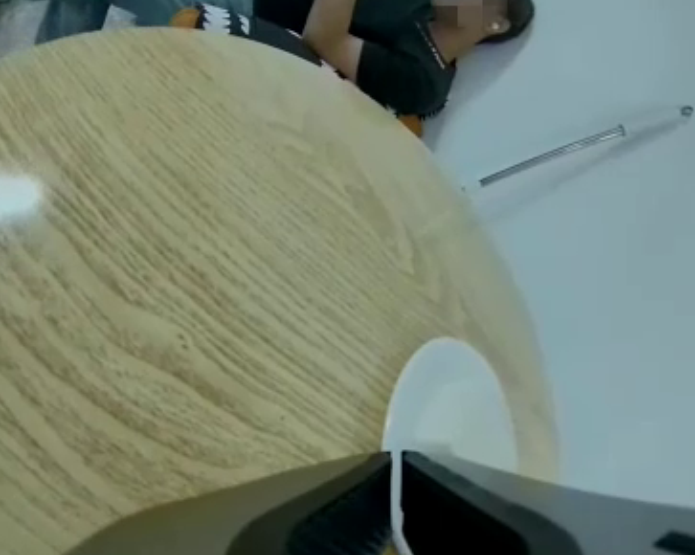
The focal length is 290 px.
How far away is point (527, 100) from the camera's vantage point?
0.574m

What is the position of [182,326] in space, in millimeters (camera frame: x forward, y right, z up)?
(93, -56, -15)

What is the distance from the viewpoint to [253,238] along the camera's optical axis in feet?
0.409

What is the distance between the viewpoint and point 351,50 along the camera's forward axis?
0.485 m

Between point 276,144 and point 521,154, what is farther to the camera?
point 521,154

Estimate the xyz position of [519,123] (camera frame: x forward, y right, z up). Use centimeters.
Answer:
(59.6, 40.2, 39.3)

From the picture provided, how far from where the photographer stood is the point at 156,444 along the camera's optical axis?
7.3cm

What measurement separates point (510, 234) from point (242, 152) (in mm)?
673

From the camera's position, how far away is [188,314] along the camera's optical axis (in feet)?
0.316

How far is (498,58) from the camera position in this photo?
611mm

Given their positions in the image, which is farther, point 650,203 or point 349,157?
point 650,203

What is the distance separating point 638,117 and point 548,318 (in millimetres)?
507

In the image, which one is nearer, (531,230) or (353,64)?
(353,64)

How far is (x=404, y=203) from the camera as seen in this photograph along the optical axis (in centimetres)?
21.9

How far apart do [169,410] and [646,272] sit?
2.457 feet

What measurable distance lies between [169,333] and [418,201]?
0.675ft

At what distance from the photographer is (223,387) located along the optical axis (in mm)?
94
